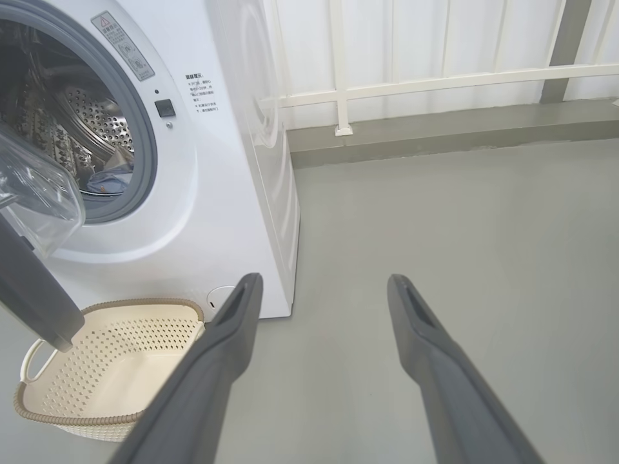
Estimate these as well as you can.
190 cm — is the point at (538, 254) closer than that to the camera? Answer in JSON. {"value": true}
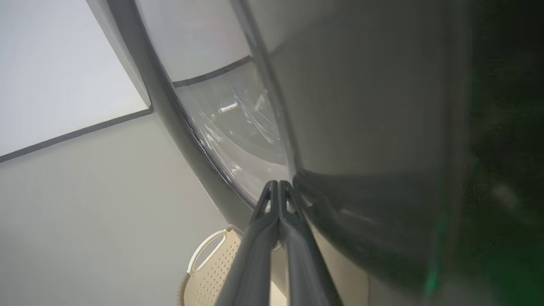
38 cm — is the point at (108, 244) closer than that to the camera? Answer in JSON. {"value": false}
